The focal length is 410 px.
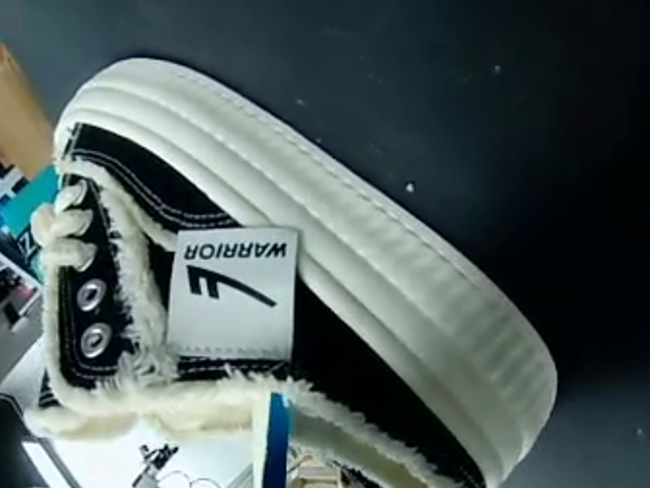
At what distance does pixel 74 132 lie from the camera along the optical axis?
0.489 ft

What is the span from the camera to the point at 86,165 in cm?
13.7

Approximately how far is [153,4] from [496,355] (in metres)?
0.152

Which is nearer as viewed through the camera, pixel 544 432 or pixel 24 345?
pixel 544 432

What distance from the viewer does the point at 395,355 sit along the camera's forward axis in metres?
0.095

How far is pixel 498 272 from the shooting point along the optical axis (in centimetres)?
9.8

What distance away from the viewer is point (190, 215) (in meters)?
0.118

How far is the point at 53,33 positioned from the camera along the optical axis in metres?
0.204

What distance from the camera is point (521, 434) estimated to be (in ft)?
0.312

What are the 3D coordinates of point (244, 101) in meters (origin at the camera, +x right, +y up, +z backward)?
(-0.025, 0.049, -0.129)

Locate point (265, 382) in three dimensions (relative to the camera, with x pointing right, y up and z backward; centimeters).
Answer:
(-1.4, -3.4, -9.4)

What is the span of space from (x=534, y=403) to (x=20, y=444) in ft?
10.936

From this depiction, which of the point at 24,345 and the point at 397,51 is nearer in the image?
the point at 397,51

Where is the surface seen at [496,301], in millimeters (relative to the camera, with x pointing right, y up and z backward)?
(45, -13, -99)

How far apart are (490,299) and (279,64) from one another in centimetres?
8.3

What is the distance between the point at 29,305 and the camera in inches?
106.28

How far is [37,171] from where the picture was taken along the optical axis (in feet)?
2.636

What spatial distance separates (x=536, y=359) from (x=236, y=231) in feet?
0.291

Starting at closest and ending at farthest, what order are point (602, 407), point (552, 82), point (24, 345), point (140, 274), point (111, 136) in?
point (552, 82) → point (602, 407) → point (140, 274) → point (111, 136) → point (24, 345)

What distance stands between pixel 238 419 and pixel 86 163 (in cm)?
11.3

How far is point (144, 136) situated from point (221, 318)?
0.073 m

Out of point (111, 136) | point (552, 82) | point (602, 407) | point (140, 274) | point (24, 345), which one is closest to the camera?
point (552, 82)
